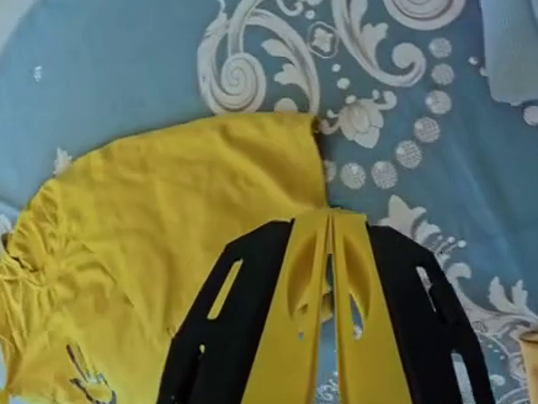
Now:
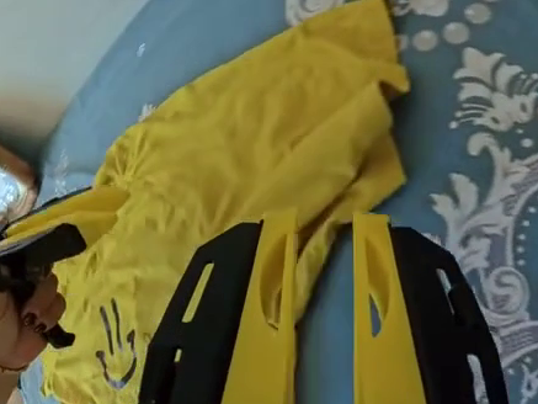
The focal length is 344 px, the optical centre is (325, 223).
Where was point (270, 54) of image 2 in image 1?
[188, 143]
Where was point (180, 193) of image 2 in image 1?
[117, 269]
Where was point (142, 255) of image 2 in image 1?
[97, 310]
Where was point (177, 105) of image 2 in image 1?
[96, 170]
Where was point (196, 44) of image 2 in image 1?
[101, 93]
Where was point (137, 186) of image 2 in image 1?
[73, 244]
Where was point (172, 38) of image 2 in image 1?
[72, 72]
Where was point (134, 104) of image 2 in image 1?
[45, 137]
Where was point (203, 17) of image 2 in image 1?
[103, 55]
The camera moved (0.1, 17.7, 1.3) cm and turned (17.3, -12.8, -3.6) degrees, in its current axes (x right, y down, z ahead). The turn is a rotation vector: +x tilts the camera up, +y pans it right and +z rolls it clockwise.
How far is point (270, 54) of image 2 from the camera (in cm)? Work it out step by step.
Match in image 1: (188, 143)
Lens distortion: too large to triangulate
Estimated depth ≈ 30.5 cm
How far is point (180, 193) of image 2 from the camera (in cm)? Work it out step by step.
Match in image 1: (117, 269)
Lens distortion: too large to triangulate
Estimated depth ≈ 34.7 cm
